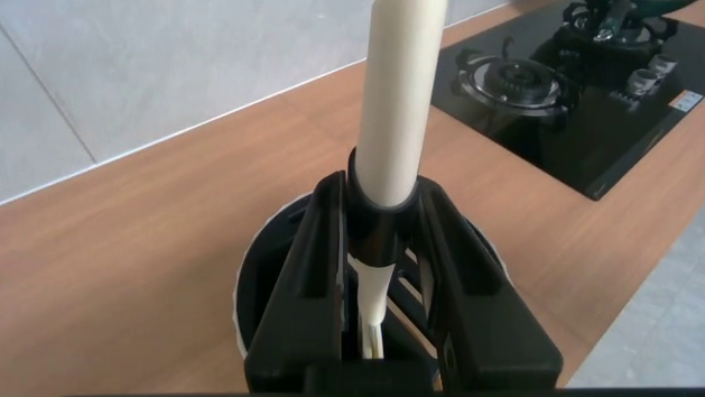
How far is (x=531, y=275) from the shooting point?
0.41 metres

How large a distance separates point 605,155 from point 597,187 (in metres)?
0.07

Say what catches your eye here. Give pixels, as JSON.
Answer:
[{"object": "cream-handled knife", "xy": [401, 99]}]

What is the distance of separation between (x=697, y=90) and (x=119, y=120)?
0.94m

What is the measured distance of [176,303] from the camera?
37.5 centimetres

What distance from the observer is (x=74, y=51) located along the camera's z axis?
1.449 ft

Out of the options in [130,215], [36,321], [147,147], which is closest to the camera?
[36,321]

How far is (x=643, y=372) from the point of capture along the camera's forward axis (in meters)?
1.12

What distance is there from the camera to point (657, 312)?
1.23 meters

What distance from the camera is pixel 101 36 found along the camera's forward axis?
45.0 centimetres

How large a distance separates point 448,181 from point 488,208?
6.4cm

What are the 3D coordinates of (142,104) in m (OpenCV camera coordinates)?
(-0.306, -0.137, 0.531)

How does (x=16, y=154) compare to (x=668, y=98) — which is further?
(x=668, y=98)

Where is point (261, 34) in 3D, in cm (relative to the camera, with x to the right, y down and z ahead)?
(-14.6, -26.4, 58.9)

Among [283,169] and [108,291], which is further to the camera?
[283,169]

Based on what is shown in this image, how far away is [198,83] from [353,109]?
252 mm

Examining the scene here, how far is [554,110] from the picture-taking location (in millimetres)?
584

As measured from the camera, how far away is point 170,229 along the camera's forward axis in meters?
0.44
